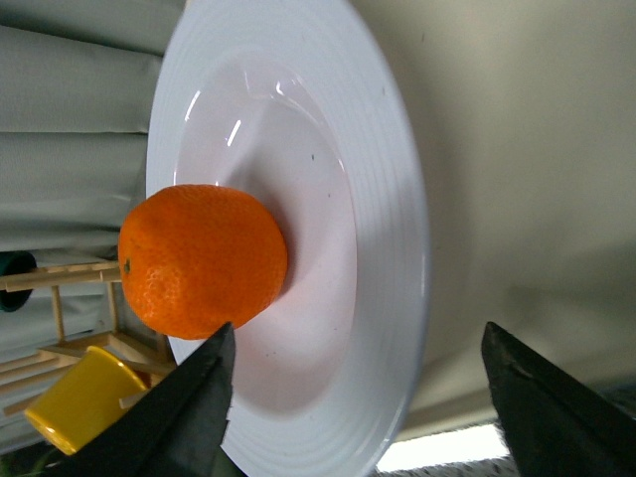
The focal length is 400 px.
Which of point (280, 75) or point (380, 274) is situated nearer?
point (380, 274)

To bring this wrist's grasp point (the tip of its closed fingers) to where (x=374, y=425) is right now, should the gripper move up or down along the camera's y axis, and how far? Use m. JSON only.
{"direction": "down", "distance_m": 0.032}

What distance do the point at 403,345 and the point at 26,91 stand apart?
0.31 meters

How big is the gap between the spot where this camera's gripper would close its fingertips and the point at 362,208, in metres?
0.04

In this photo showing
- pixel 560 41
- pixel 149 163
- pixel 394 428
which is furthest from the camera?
pixel 149 163

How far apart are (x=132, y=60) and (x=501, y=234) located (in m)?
0.30

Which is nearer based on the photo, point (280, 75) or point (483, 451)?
point (483, 451)

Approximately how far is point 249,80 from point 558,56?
5.00 inches

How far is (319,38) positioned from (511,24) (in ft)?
0.17

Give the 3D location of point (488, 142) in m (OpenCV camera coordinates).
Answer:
(0.045, -0.027, 0.104)

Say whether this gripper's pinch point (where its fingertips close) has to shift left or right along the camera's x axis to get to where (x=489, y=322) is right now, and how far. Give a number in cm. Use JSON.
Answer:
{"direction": "right", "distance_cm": 3.8}

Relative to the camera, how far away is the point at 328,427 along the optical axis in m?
0.14

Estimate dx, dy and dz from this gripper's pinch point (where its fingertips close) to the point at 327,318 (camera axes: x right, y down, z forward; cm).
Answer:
(-0.4, 1.0, 7.2)

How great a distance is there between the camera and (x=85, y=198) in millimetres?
397

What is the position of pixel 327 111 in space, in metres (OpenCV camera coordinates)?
(0.003, -0.041, 0.123)

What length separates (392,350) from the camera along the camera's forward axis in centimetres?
10.9

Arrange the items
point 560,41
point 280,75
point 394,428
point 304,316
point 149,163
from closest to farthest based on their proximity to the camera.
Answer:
point 560,41
point 394,428
point 280,75
point 304,316
point 149,163

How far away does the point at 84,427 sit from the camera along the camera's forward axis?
307 mm

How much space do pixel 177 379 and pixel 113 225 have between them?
0.44 metres

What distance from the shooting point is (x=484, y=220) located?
0.11 metres

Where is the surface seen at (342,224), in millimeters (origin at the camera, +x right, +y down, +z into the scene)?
(10, -8, 158)

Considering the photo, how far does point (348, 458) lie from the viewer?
0.427 ft

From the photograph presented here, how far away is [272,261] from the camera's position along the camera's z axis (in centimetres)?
17.6

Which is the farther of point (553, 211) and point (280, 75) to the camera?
point (280, 75)

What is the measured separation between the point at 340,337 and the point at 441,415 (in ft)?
0.17

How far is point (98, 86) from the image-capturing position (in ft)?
0.97

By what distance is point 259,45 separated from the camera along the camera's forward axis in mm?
151
